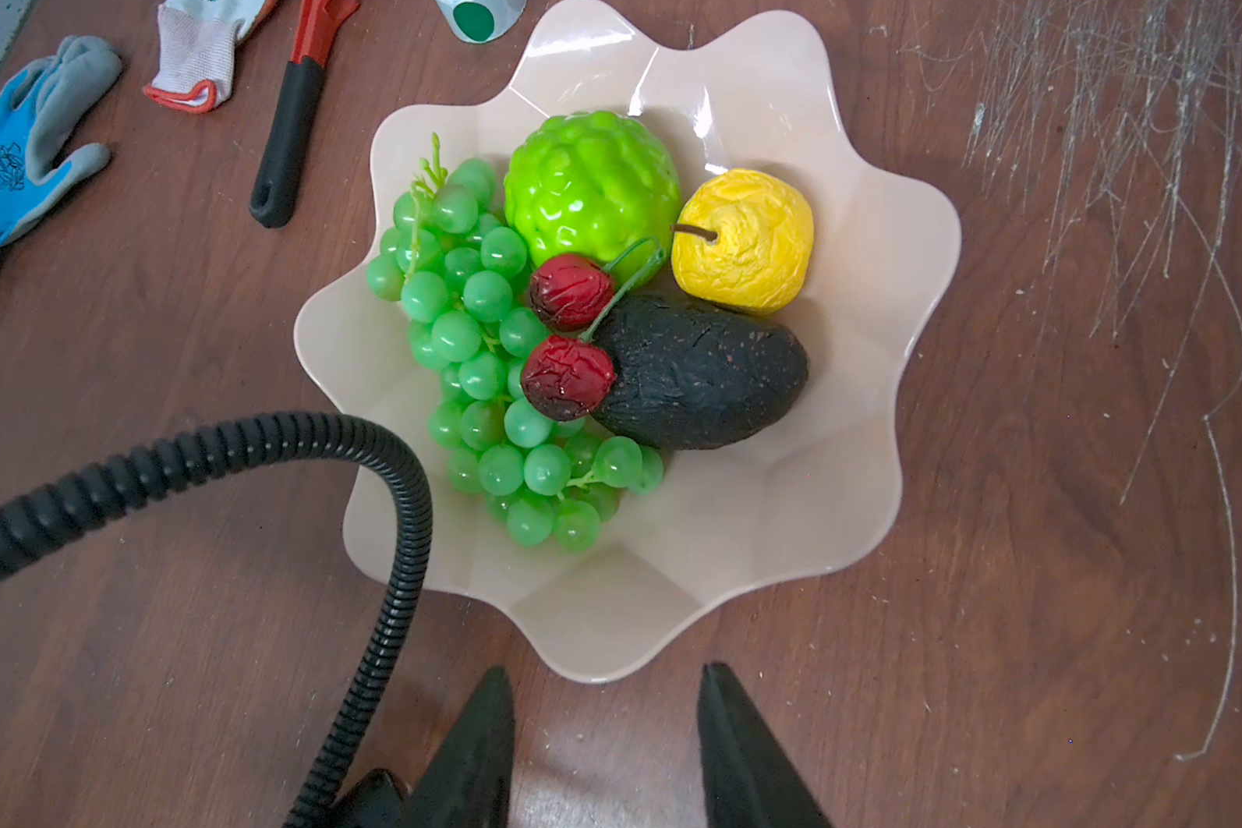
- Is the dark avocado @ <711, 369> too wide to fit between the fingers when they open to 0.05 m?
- Yes
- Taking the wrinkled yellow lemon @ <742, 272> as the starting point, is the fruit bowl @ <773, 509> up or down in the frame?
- Down
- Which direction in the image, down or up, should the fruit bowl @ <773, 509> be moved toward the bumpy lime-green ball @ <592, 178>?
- Up
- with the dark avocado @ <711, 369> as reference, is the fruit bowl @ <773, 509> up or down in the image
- Down
